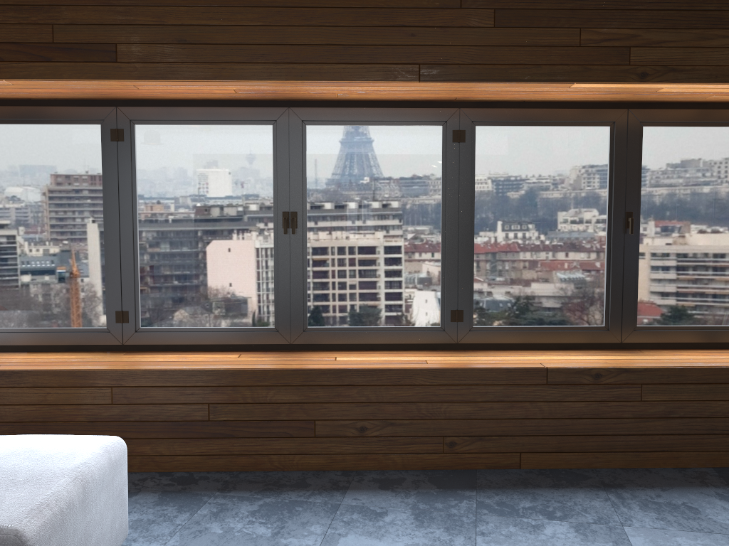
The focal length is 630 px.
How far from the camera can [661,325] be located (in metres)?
3.69

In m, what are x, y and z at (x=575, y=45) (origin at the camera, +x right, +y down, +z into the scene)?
(1.04, -1.12, 3.10)

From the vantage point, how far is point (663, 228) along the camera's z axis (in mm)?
3655

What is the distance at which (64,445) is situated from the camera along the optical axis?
2.31 metres

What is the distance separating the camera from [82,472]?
2086 mm

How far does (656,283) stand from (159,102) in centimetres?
302

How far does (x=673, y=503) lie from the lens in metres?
2.84

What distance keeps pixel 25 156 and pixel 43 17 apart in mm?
849

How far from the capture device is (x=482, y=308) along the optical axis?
3.66 metres

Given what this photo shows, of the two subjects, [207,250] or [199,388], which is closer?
[199,388]

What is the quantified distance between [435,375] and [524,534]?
892 millimetres

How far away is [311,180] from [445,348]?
124cm

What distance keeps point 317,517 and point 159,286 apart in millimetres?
1647

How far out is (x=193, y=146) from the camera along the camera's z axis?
3561 mm

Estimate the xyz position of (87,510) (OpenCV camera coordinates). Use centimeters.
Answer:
(-91, 78, 206)

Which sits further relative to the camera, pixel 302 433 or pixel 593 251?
pixel 593 251

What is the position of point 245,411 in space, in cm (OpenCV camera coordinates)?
(-60, 71, 319)

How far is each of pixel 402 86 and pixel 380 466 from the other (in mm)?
1936

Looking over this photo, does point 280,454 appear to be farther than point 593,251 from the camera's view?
No

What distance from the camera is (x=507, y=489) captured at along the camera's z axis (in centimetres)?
300

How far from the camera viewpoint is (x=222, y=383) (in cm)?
318
